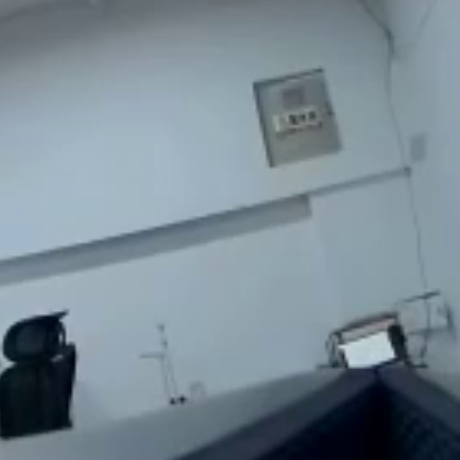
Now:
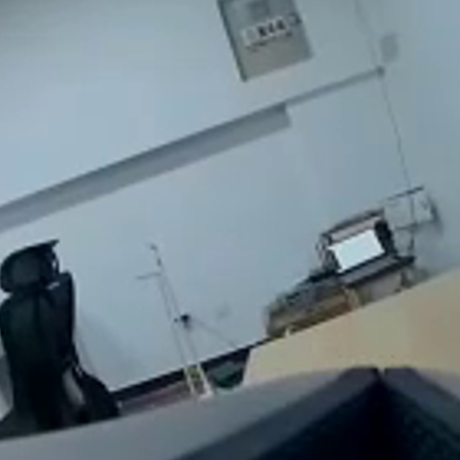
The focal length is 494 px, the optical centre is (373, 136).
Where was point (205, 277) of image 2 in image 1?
[209, 361]
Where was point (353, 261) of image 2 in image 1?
[363, 362]
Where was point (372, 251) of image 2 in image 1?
[385, 354]
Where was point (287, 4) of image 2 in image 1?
[321, 96]
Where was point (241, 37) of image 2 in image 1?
[272, 123]
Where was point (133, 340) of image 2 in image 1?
[125, 414]
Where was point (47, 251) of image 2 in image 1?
[55, 322]
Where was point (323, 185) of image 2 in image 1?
[338, 281]
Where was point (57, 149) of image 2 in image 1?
[76, 211]
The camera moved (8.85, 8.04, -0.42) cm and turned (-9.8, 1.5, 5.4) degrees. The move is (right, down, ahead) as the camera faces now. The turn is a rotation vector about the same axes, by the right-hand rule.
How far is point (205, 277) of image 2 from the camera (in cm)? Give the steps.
Match in image 1: (209, 361)
Lens distortion: too large to triangulate
Depth by eye ≈ 298.1 cm
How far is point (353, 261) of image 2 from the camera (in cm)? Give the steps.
Match in image 1: (363, 362)
Lens distortion: too large to triangulate
Depth by eye ≈ 272.1 cm
